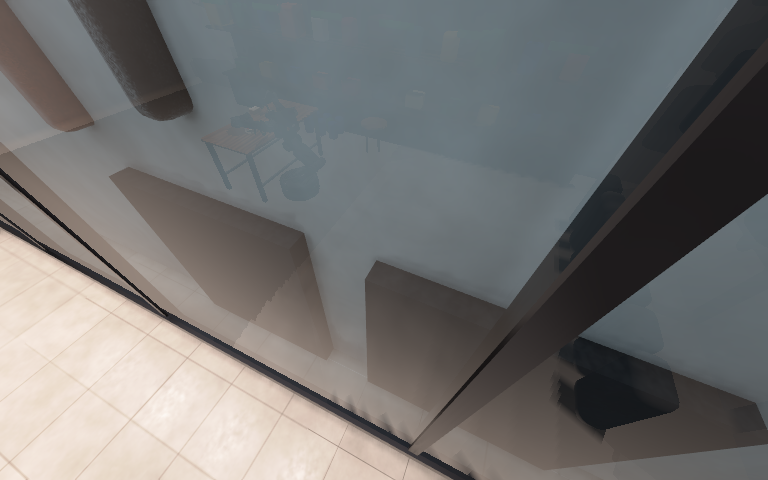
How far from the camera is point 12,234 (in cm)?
309.7

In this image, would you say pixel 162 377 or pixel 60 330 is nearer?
pixel 162 377

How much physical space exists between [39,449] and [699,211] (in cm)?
351.5

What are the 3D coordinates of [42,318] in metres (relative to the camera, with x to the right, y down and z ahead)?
(-3.203, 0.736, 2.553)

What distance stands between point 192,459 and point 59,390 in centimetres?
130.7

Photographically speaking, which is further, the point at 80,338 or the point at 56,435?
the point at 80,338

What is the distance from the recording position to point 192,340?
2.466 metres

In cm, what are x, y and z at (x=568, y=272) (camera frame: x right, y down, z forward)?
(24.3, 4.3, 35.9)

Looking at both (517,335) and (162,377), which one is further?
(162,377)

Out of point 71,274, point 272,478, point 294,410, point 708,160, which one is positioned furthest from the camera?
point 71,274

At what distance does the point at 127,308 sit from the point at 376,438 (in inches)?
104.38

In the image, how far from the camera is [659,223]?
0.267 m

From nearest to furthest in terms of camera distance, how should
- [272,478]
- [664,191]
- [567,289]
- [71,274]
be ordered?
[664,191] < [567,289] < [272,478] < [71,274]

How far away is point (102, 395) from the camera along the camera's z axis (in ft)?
7.050

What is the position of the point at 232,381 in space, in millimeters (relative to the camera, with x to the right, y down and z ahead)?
(-1253, 1170, 2250)

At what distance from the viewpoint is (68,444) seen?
193.8 cm

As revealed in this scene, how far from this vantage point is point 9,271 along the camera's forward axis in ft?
9.467

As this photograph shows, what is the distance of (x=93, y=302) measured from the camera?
2.681m

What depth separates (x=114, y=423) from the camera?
2030 millimetres

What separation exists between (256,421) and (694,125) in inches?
104.79

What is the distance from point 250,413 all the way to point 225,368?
455mm

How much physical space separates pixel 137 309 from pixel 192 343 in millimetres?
750

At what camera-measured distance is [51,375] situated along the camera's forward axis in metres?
2.232
